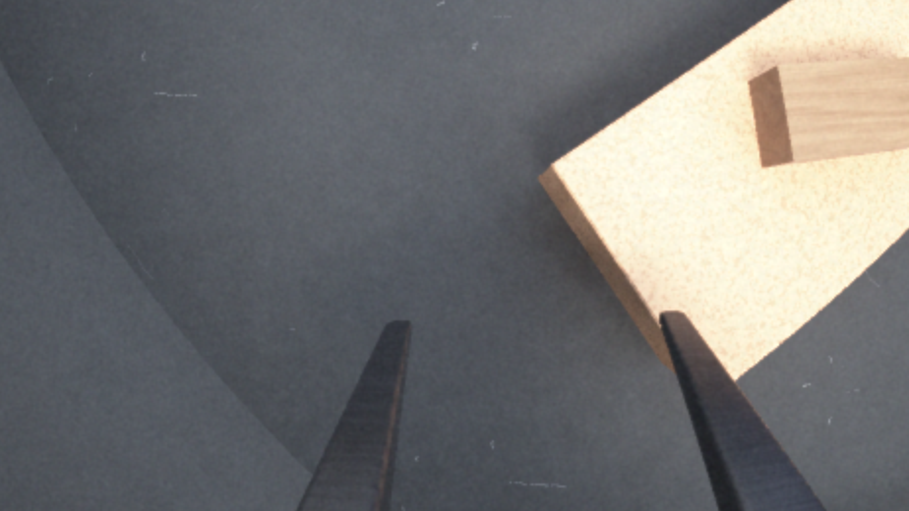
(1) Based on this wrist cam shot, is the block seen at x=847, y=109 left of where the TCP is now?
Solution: no
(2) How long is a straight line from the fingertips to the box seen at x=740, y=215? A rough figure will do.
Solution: I estimate 0.08 meters.
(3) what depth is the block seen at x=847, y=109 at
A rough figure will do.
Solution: It's about 0.17 meters away.
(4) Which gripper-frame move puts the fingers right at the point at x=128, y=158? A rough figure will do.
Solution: Looks like 0.18 meters left, 0.00 meters up and 0.11 meters forward.
